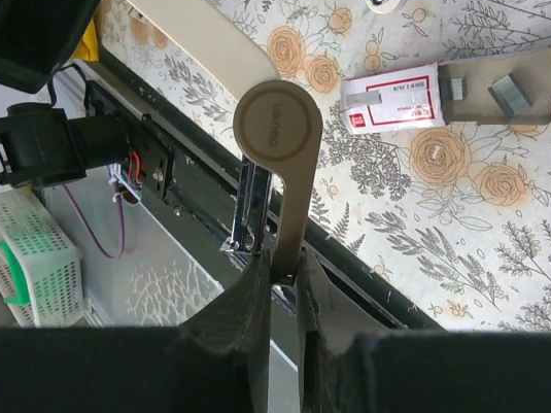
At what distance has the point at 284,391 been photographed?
449 mm

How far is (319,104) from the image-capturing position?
0.310m

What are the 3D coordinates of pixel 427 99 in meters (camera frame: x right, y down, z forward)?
(0.090, -0.063, 0.234)

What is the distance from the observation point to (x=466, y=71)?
0.742 feet

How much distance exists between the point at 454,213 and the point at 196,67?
0.278 metres

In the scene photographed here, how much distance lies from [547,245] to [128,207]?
515mm

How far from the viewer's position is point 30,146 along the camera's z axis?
41.4 centimetres

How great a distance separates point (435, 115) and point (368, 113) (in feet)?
0.146

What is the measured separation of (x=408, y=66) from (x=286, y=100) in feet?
0.572

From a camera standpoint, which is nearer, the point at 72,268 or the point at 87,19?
the point at 87,19

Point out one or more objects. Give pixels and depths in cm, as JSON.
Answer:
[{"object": "stapler", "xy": [277, 147], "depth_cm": 11.7}]

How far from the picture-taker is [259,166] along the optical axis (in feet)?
0.409

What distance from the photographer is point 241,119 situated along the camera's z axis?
116 mm

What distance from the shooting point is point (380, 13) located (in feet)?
0.845

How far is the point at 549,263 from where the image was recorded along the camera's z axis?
231 millimetres

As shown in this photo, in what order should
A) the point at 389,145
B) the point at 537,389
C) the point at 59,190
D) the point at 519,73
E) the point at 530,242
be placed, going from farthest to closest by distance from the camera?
the point at 59,190
the point at 389,145
the point at 530,242
the point at 519,73
the point at 537,389

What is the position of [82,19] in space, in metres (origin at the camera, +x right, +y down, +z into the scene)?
(-0.065, -0.064, 0.137)

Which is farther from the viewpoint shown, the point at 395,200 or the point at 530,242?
the point at 395,200
